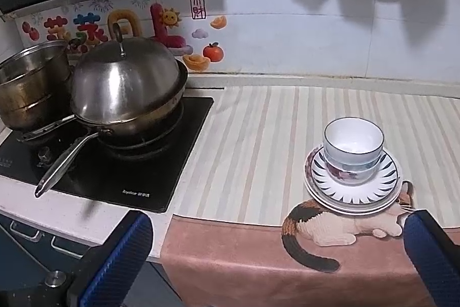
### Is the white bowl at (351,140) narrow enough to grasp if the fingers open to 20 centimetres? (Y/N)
Y

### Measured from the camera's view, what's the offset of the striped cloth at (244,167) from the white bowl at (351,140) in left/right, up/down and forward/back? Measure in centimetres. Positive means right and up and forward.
(-21.3, -6.6, 9.7)

